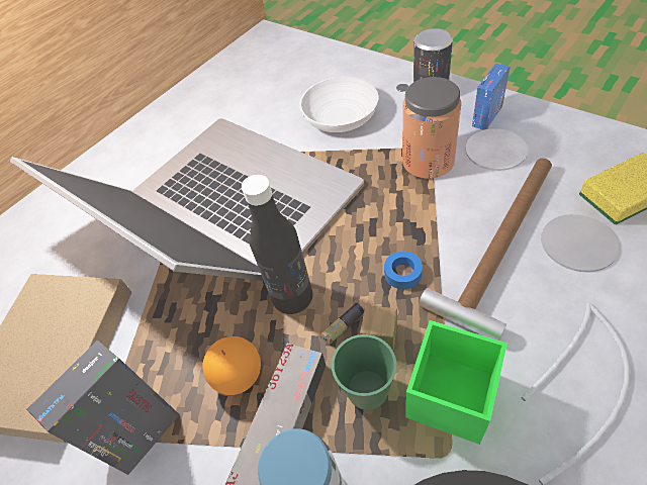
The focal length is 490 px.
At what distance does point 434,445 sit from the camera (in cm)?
56.3

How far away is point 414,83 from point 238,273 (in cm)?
39.4

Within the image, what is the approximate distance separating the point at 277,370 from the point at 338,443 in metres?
0.111

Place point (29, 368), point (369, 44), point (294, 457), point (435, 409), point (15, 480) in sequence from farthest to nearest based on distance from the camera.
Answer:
point (369, 44) → point (29, 368) → point (15, 480) → point (435, 409) → point (294, 457)

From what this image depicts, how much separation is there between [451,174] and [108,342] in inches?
23.29

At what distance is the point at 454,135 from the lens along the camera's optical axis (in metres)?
0.757

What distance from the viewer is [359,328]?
0.665 metres

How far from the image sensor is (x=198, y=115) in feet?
3.302

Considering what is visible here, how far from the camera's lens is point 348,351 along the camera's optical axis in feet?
1.912

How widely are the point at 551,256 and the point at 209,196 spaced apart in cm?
54.6

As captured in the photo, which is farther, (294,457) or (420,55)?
(420,55)

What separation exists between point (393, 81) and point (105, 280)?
2.166ft

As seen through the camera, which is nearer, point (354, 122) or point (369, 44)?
point (354, 122)

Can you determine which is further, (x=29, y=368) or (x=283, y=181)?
(x=283, y=181)

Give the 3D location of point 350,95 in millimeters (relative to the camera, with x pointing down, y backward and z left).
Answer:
(-289, -962, -53)

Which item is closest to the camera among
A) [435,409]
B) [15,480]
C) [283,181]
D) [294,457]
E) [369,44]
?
[294,457]

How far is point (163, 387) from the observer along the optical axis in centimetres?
64.8

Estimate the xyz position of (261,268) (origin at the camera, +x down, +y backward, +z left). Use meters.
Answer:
(0.032, -0.615, 0.078)

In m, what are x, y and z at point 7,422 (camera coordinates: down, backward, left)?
(0.223, -0.605, 0.390)

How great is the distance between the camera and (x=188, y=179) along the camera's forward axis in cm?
87.1

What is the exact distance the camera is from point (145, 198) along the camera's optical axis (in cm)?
85.5

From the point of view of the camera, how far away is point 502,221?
720mm

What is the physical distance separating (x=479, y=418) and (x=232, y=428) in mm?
296
